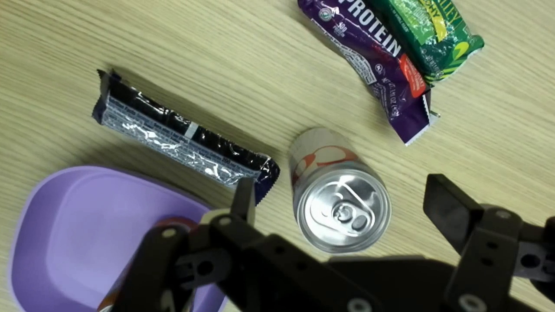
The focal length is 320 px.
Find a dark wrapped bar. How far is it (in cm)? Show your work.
Position in the image: (182, 145)
Edges: (100, 93), (270, 188)
Size in pixels = sqrt((270 - 100)**2 + (188 - 93)**2) = 195 px
Actual size ~ 15.6 cm
Depth = focal length * actual size / size in pixels = 320 * 15.6 / 195 = 25.6 cm
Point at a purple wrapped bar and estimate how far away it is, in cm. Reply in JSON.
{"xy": [373, 60], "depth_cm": 23.9}
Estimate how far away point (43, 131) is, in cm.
26.8
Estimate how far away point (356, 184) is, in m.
0.179
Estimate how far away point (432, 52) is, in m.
0.234
